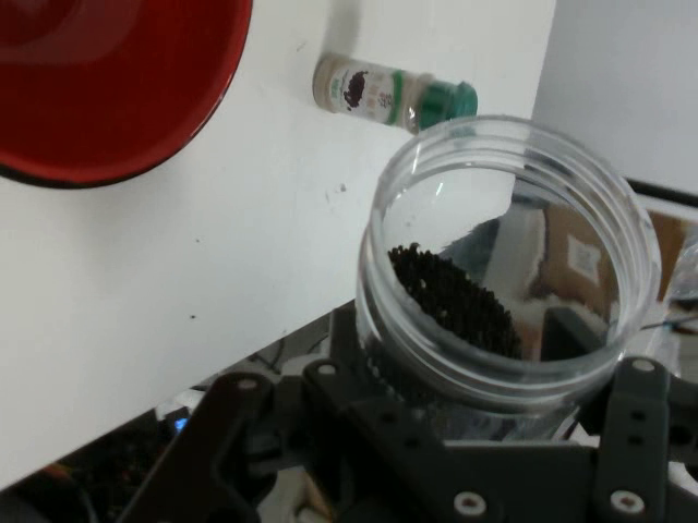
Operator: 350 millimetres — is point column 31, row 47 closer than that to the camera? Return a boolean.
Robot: True
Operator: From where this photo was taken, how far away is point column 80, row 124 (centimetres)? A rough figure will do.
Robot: 26 centimetres
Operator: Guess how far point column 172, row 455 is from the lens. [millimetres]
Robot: 114 millimetres
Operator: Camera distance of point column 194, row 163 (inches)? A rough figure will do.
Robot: 14 inches
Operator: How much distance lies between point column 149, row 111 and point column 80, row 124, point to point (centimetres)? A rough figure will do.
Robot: 3 centimetres
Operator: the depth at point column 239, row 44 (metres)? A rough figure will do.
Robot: 0.29 metres
